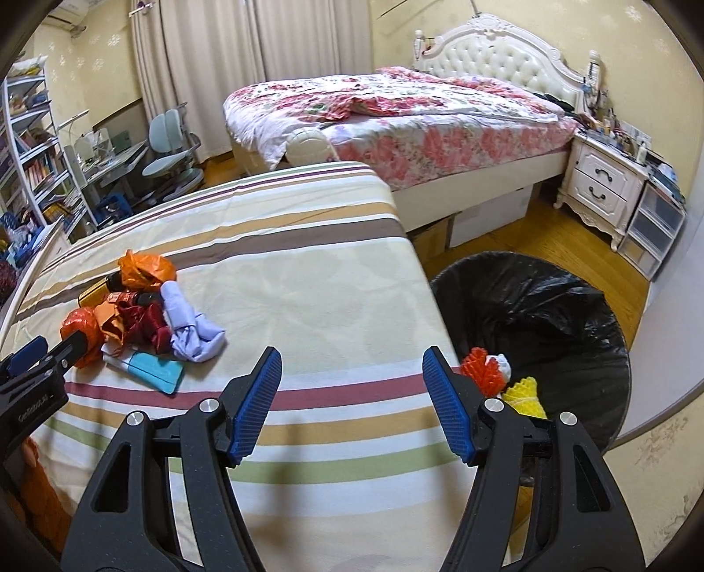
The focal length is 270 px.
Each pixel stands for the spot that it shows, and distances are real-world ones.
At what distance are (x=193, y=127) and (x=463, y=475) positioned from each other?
2.99 metres

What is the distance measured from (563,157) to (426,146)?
1.20 metres

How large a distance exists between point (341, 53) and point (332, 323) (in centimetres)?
323.5

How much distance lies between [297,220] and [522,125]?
43.09 inches

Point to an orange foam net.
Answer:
[482,372]

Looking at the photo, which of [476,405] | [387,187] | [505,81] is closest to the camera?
[476,405]

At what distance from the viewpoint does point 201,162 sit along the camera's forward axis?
229.2 centimetres

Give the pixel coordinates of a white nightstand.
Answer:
(603, 185)

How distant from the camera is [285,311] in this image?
0.18 meters

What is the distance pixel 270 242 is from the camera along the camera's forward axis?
9.23 inches

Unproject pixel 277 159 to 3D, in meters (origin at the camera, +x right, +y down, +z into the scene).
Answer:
(-0.173, -0.287, 0.561)

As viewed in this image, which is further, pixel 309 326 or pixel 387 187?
pixel 387 187

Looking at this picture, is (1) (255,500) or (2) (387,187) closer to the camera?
(1) (255,500)

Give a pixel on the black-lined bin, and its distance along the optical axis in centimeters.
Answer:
(550, 308), 27.2 centimeters

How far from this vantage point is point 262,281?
201 millimetres

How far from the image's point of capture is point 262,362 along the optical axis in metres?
0.10

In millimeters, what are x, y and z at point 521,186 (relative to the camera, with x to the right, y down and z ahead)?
(814, -471, 1070)

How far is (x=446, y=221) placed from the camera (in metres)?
1.01

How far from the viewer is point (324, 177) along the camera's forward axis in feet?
1.08

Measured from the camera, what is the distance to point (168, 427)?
2.58 inches
